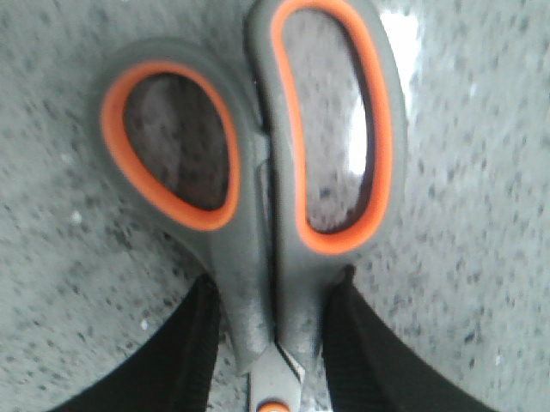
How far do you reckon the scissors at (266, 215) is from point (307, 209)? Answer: around 1.4 cm
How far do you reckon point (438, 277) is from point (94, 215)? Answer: around 9.9 cm
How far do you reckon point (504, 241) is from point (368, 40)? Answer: around 6.7 cm
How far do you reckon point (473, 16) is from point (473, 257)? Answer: around 6.4 cm
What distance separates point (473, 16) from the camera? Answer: around 10.4 cm
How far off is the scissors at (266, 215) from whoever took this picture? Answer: around 10.9 cm
